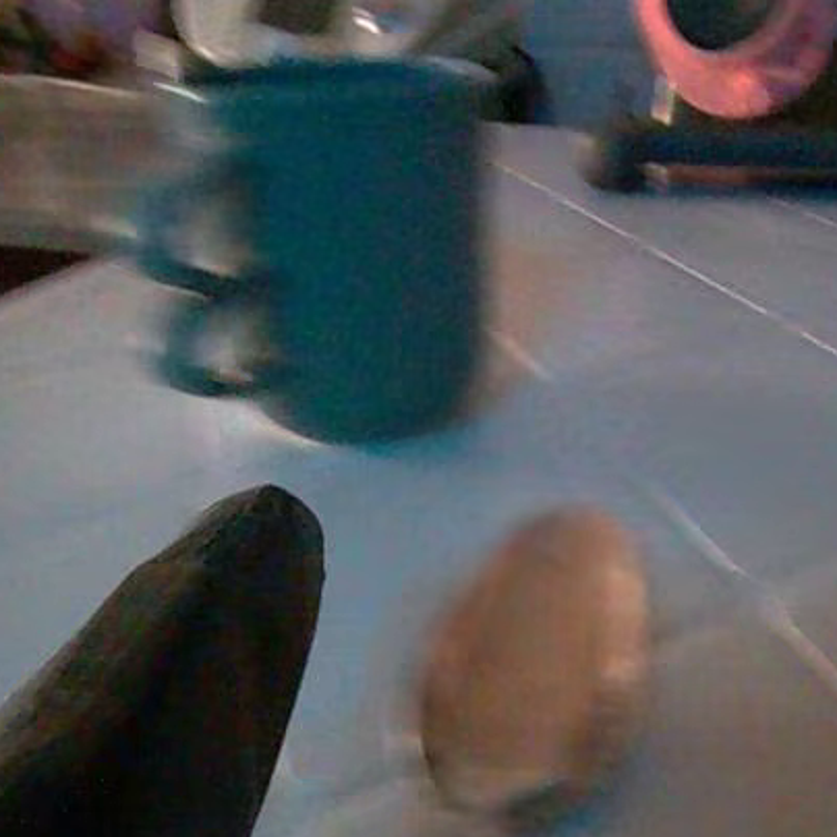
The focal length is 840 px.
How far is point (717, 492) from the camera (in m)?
0.216
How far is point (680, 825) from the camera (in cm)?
12.7
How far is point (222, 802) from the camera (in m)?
0.072
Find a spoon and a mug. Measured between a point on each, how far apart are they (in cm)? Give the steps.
Spoon: at (531, 699), depth ~ 15.0 cm
Mug: at (371, 351), depth ~ 21.6 cm
Difference across the image ~ 8.3 cm
Depth difference = 21.6 - 15.0 = 6.6 cm
Straight-line distance = sqrt(difference across the image**2 + depth difference**2) = sqrt(8.3**2 + 6.6**2) = 10.6 cm
